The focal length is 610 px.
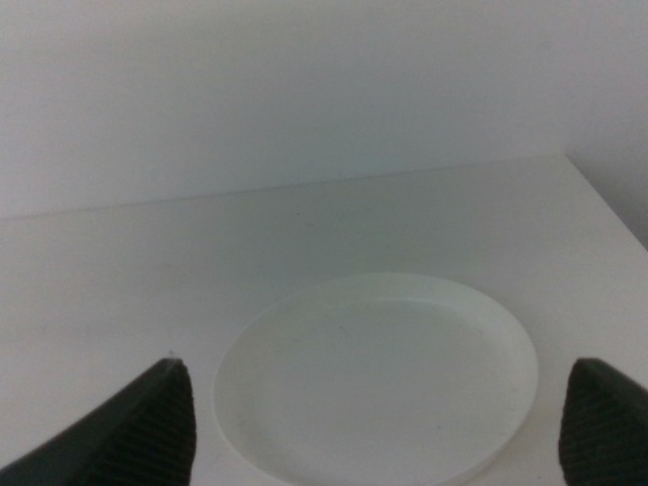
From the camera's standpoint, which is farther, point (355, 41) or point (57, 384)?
point (355, 41)

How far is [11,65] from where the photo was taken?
0.598 meters

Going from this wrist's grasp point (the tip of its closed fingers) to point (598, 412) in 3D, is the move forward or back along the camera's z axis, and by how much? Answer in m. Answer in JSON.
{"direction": "back", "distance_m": 0.017}

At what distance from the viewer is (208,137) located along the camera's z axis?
0.630m

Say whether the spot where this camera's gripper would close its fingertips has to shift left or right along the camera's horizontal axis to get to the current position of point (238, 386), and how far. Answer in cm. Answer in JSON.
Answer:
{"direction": "left", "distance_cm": 6.2}

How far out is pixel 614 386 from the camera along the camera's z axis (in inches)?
3.94

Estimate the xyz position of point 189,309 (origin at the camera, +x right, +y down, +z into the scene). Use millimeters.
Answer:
(-101, 50, 466)

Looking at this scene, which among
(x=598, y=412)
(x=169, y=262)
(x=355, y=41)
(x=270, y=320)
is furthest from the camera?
(x=355, y=41)

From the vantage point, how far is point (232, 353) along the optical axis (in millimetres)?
380

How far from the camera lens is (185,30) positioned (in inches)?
22.66

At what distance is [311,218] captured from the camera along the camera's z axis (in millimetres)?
577

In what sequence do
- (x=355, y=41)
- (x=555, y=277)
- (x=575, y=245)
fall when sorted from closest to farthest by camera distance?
(x=555, y=277), (x=575, y=245), (x=355, y=41)

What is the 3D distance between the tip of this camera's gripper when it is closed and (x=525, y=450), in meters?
0.219

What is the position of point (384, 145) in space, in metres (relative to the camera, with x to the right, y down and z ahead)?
(0.062, -0.101, 0.629)

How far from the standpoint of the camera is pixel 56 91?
2.003ft

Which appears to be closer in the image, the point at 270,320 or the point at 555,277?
the point at 270,320

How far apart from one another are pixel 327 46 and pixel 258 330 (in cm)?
30.4

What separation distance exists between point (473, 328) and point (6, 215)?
21.28 inches

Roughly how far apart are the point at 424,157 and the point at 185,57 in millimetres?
256

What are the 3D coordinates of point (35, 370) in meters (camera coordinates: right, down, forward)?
(-0.195, 0.086, 0.423)

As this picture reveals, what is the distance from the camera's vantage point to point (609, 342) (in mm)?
368

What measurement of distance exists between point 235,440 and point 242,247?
0.244m

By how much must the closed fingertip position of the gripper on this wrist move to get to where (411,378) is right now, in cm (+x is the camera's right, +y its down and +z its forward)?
(4.1, 4.9, 24.2)

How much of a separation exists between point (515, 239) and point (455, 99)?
0.179 meters

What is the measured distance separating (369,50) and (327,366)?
1.080 ft

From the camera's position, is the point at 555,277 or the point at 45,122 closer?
the point at 555,277

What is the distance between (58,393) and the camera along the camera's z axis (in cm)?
39.8
